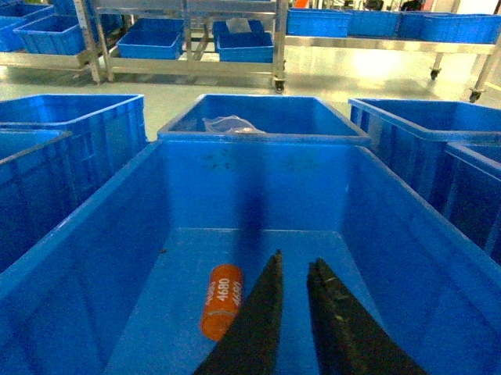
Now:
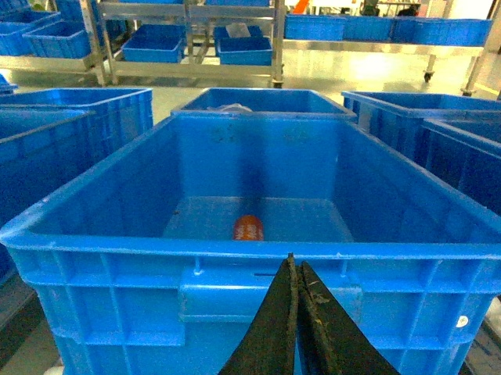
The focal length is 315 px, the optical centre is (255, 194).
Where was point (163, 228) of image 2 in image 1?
[146, 274]
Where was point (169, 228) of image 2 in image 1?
[154, 275]
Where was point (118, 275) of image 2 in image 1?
out of view
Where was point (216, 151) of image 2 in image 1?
[209, 179]
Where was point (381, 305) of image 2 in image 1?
out of view
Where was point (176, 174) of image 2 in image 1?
[164, 206]
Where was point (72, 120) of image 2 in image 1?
[42, 146]
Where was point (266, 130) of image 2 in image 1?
[267, 156]
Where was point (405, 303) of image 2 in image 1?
out of view
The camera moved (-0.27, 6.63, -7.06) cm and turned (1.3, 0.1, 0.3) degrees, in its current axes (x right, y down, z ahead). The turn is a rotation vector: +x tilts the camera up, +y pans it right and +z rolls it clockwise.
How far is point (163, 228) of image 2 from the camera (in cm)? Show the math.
In image 1: (146, 274)
Lens distortion: small
Without the rotation = (146, 274) rotated by (-1.3, -0.1, -0.3) degrees = (145, 282)
Parallax in y = 282 − 228 = 54 px
Pixels from centre = 282 − 194 = 88 px
Depth = (focal length × move down − pixels from centre × move ahead) / parallax = (315 × 6.63 − 88 × (-7.06)) / 54 = (2088.45 − (-621.28)) / 54 = 2709.73 / 54 = 50.2 cm
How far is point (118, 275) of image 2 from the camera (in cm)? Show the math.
In image 1: out of view, so can't triangulate
Depth by eye ≈ 18.4 cm
